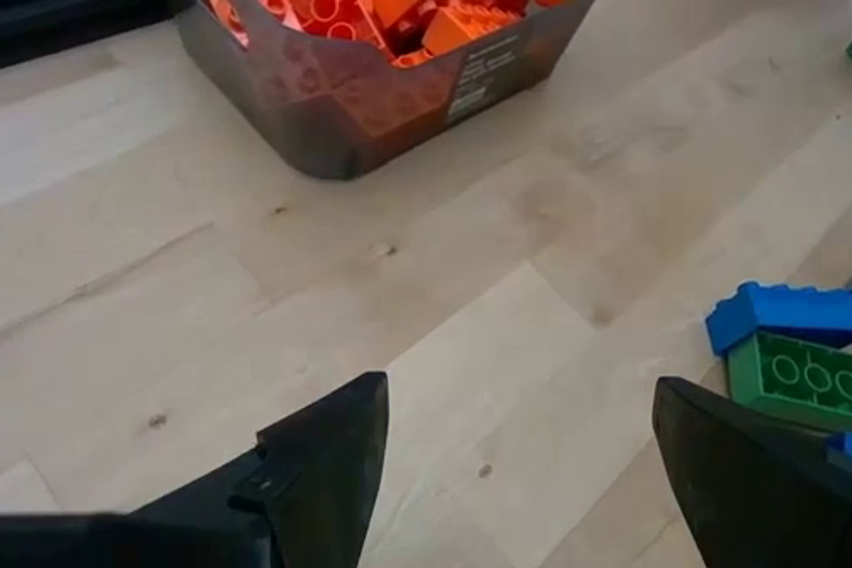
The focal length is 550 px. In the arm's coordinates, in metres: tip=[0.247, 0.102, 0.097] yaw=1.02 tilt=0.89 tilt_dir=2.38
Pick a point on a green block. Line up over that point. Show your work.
Green block: pixel (810, 383)
Going straight down, the gripper lands at: (423, 507)
Offset right in the picture ≈ 0.167 m
Offset up in the picture ≈ 0.055 m
Picture right, in the arm's axes = (cos(yaw), sin(yaw)) = (cos(1.02), sin(1.02)) = (0.523, 0.852)
Picture up, in the arm's axes = (-sin(yaw), cos(yaw)) = (-0.852, 0.523)
Move = offset right * picture right + offset up * picture up = 0.167 * (0.523, 0.852) + 0.055 * (-0.852, 0.523) = (0.040, 0.171) m
New position = tip + move = (0.247, 0.102) + (0.040, 0.171) = (0.287, 0.273) m
Length of the move = sqrt(0.040^2 + 0.171^2) = 0.176 m
Lined up already (within 0.02 m)? 0.176 >= 0.02, so no
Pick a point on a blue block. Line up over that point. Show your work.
Blue block: pixel (825, 317)
Going straight down, the gripper lands at: (423, 507)
Offset right in the picture ≈ 0.174 m
Offset up in the picture ≈ 0.083 m
Picture right, in the arm's axes = (cos(yaw), sin(yaw)) = (cos(1.02), sin(1.02)) = (0.523, 0.852)
Picture up, in the arm's axes = (-sin(yaw), cos(yaw)) = (-0.852, 0.523)
Move = offset right * picture right + offset up * picture up = 0.174 * (0.523, 0.852) + 0.083 * (-0.852, 0.523) = (0.020, 0.192) m
New position = tip + move = (0.247, 0.102) + (0.020, 0.192) = (0.267, 0.294) m
Length of the move = sqrt(0.020^2 + 0.192^2) = 0.193 m
Lined up already (within 0.02 m)? 0.193 >= 0.02, so no
